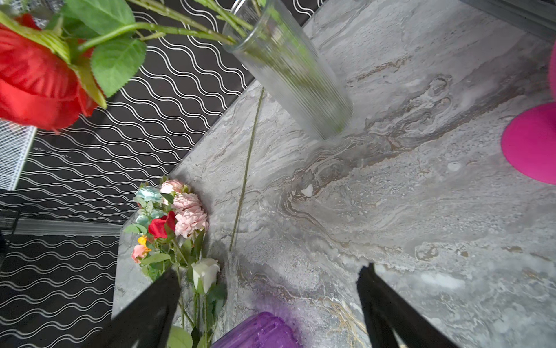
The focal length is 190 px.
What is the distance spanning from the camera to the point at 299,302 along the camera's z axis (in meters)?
0.281

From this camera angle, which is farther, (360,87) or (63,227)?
(63,227)

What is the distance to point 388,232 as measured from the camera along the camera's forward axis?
0.236 metres

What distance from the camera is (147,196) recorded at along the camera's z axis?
51.0cm

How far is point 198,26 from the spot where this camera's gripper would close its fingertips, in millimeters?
198

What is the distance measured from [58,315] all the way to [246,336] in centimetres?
78.2

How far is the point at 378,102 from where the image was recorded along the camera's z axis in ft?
0.925

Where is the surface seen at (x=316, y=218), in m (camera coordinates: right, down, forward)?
(0.074, 0.071, 0.297)

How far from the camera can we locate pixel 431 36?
26.1 centimetres

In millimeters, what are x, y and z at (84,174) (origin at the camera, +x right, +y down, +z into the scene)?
(-573, 15, 607)

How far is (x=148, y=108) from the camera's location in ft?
1.677

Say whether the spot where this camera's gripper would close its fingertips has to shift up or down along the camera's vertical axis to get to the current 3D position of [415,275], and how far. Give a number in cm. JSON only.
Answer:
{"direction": "down", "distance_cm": 5.7}

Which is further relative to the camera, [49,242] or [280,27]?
[49,242]

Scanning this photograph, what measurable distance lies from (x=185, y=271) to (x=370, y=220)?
43.1 centimetres

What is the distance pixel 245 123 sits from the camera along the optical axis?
467mm

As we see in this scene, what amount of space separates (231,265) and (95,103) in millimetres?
321

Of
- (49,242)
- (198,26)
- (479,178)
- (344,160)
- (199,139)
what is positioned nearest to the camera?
(198,26)

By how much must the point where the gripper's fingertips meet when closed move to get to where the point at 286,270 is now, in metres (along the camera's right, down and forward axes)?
(0.031, 0.099, 0.211)

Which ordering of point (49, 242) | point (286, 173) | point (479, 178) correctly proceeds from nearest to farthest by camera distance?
1. point (479, 178)
2. point (286, 173)
3. point (49, 242)

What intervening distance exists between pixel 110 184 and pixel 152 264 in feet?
1.174

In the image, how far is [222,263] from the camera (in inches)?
15.69

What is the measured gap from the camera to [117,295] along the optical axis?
26.42 inches

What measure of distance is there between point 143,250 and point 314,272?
50.1 centimetres

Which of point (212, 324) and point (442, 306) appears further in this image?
point (212, 324)

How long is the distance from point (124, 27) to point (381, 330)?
24.4 cm

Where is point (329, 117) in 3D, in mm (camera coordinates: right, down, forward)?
(87, -68, 275)

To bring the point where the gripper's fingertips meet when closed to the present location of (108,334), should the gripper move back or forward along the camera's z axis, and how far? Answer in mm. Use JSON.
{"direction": "back", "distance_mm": 34}
